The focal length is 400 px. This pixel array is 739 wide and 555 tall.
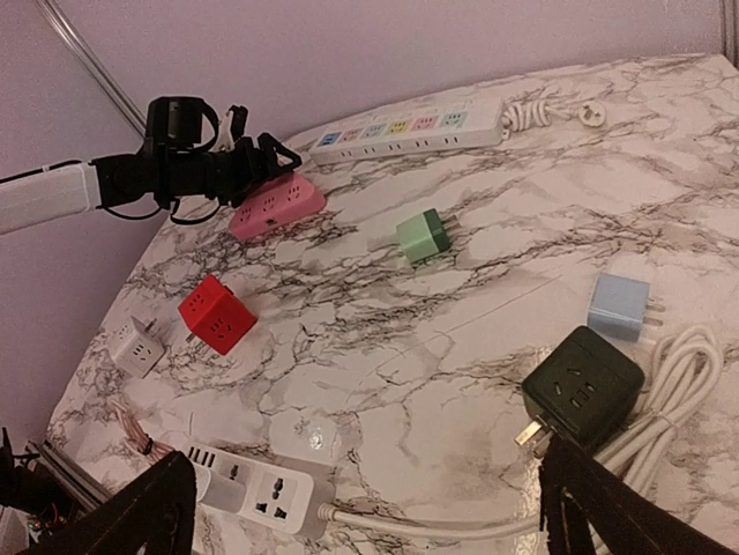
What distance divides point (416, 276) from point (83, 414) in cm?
55.9

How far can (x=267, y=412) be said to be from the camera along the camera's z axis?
1.175 ft

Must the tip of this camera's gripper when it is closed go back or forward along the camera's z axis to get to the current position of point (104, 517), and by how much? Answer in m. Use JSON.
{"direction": "back", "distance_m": 0.036}

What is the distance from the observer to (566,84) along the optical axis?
47.6 cm

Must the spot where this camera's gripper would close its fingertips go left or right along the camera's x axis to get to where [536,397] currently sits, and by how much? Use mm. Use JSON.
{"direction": "right", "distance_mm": 99}

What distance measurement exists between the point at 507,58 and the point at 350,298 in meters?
0.467

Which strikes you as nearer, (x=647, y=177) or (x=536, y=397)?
(x=536, y=397)

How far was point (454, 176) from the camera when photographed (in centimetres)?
45.5

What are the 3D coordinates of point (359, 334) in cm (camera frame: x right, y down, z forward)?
(-0.1, 5.5, 37.0)

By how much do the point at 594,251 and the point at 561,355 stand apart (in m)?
0.144

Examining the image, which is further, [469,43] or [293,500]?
[469,43]

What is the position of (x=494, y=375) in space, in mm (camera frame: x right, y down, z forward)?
(101, 75, 284)

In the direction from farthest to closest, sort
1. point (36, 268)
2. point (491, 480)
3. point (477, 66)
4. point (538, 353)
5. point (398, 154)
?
1. point (36, 268)
2. point (477, 66)
3. point (398, 154)
4. point (538, 353)
5. point (491, 480)

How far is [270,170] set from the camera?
0.510 metres

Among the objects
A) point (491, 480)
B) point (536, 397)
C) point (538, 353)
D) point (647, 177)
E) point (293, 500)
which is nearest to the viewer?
point (536, 397)

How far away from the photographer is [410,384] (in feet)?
1.025

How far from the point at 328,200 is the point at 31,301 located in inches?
24.48

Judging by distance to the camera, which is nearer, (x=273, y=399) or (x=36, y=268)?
(x=273, y=399)

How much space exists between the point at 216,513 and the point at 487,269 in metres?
0.335

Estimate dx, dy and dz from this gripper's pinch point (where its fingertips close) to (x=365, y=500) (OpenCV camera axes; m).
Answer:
(0.003, 0.114, 0.170)

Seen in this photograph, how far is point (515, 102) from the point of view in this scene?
0.503 metres

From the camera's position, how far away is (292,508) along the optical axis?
9.88 inches

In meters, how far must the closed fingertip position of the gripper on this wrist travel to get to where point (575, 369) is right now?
0.163

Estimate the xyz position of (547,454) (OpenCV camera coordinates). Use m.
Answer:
(0.051, 0.049, 0.094)

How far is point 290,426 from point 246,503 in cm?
8.5

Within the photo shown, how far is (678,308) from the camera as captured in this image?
23.7cm

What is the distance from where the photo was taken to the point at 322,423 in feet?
1.063
